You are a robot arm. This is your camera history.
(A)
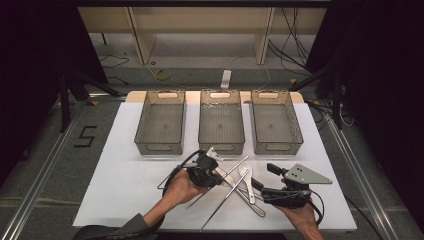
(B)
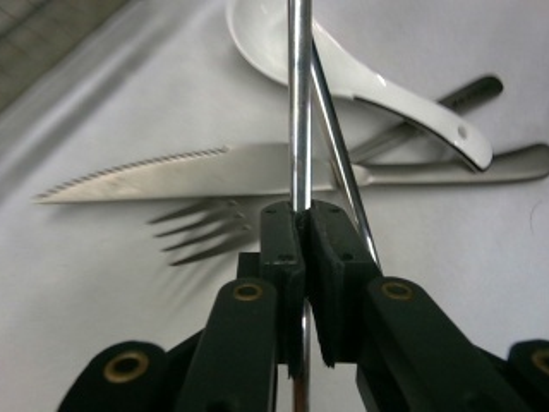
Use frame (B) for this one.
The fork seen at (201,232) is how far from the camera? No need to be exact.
15 centimetres
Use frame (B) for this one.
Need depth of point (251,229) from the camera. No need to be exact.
15 centimetres
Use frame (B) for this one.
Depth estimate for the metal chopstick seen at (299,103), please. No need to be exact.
9 centimetres
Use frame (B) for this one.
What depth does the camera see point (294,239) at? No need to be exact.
8 centimetres
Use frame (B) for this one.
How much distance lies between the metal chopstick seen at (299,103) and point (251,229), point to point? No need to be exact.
7 centimetres
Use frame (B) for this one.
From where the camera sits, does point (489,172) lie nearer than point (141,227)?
no
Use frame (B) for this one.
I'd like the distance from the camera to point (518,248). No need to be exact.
18 centimetres
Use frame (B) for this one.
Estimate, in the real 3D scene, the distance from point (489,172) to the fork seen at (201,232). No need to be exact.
14 centimetres
